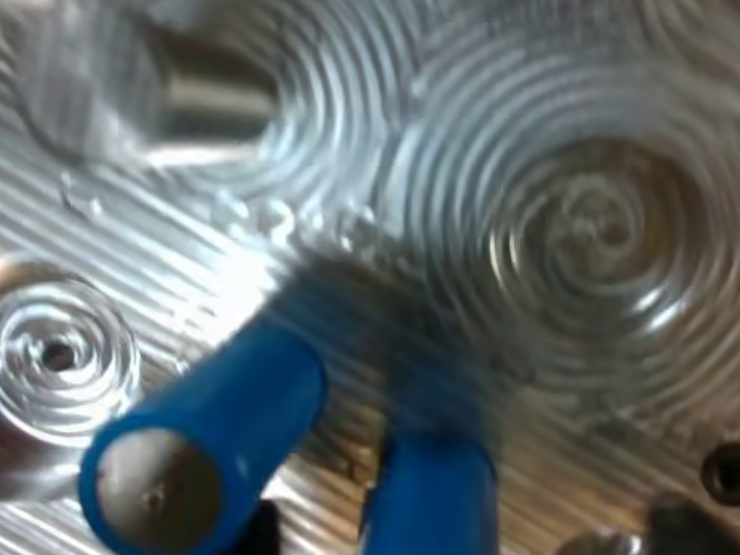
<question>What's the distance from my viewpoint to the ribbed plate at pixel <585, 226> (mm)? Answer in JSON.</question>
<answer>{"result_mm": 133}</answer>
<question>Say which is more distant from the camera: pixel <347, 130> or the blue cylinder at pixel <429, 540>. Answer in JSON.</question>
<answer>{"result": "pixel <347, 130>"}</answer>
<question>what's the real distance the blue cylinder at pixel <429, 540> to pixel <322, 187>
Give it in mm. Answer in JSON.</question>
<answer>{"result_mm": 56}</answer>
